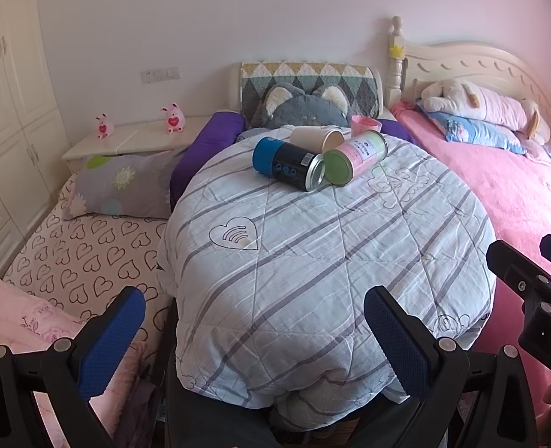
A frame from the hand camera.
How far from the camera would you say the pink cup at pixel 367,126 is (cm)? Format: JSON
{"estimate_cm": 48.5}

Taking point 413,332 as the closer one, how much farther is the nightstand at pixel 130,140 (cm)? Format: JSON
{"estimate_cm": 117.9}

Depth of the striped quilt at pixel 327,256 from the viewer (cm)? Format: JSON
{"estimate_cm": 32.5}

depth check: the heart-patterned bed at pixel 87,256 vs the beige cup at pixel 317,139, which is farther
Format: JSON
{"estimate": "heart-patterned bed"}

Is the pink-green can at pixel 357,157 further back in the scene than the grey cat cushion at pixel 306,108? Format: JSON
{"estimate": false}

Depth of the blue-black can at pixel 289,164 from the viewer (cm)? Format: JSON
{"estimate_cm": 40.8}

Estimate how far from the lens point 168,242 is. [cm] Format: JSON
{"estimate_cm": 41.2}

